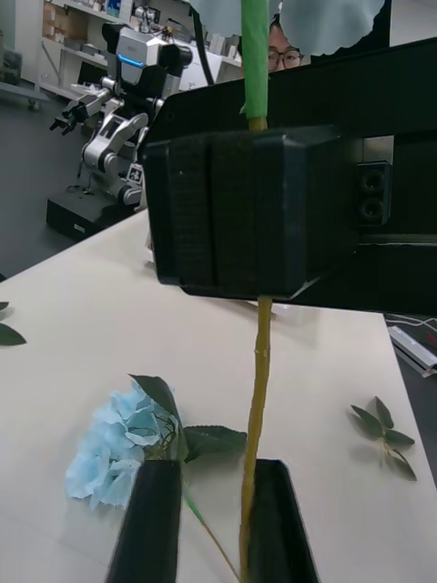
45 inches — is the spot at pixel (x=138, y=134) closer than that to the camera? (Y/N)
N.

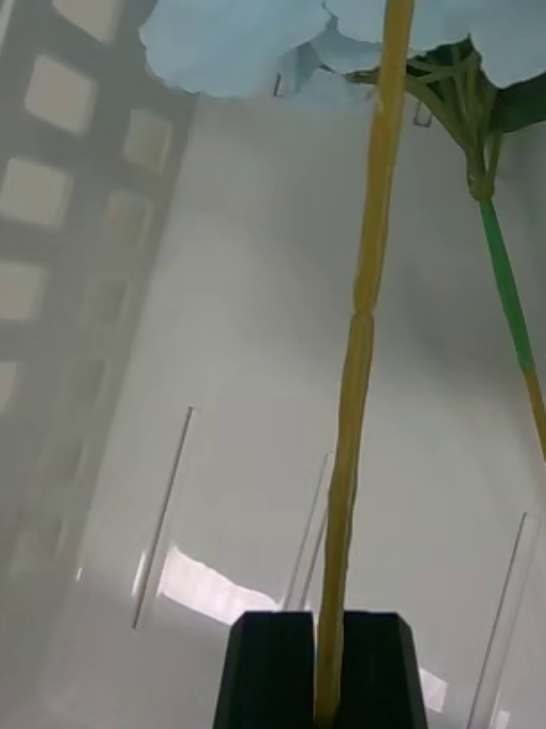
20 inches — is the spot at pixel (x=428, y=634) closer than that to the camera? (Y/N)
Y.

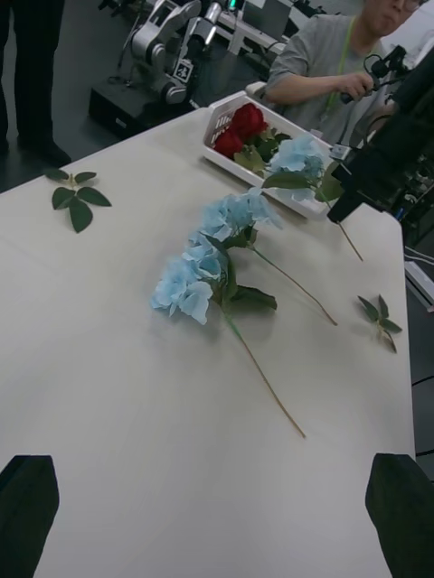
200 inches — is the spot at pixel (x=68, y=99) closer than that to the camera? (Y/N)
Y.

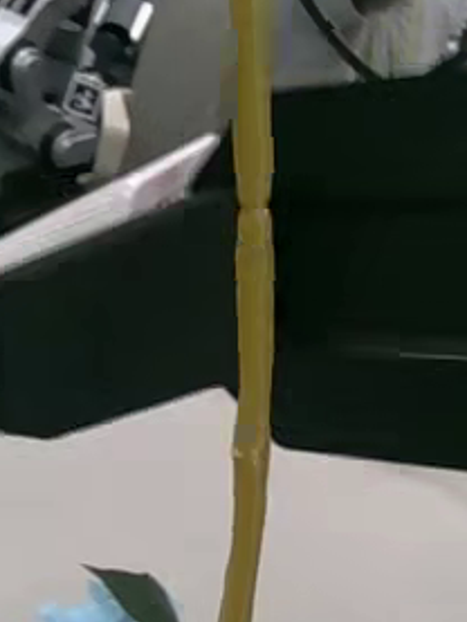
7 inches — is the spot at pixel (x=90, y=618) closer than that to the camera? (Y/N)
N.

